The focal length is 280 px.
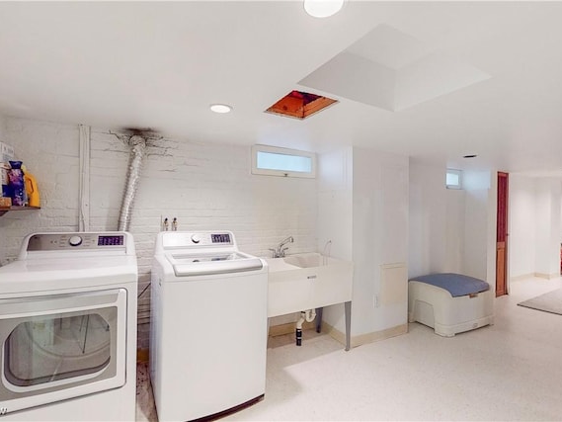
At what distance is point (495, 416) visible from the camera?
1.98 m

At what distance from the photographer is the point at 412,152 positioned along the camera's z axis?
319cm

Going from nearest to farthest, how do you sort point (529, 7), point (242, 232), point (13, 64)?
point (529, 7) < point (13, 64) < point (242, 232)

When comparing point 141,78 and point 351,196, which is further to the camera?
point 351,196

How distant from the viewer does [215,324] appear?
5.95 feet

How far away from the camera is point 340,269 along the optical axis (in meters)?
2.78

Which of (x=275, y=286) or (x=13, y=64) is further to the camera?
(x=275, y=286)

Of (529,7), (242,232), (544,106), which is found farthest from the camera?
(242,232)

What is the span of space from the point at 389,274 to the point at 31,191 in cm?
333

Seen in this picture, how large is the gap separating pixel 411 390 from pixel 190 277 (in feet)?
6.31

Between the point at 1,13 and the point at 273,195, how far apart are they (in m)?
2.43

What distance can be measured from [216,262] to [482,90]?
186 centimetres

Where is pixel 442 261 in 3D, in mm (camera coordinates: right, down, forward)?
(2404, 752, 4332)

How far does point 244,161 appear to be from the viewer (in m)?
2.96

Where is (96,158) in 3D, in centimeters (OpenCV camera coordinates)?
(-155, -44, 228)

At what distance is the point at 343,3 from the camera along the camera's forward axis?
93 centimetres

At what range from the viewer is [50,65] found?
51.3 inches

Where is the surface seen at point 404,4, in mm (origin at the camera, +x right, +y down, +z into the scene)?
(405, -683, 954)

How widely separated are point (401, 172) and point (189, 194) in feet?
7.83

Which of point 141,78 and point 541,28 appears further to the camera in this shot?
point 141,78

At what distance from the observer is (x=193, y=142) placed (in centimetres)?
269

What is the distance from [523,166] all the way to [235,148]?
13.7 ft

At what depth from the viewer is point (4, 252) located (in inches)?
77.6
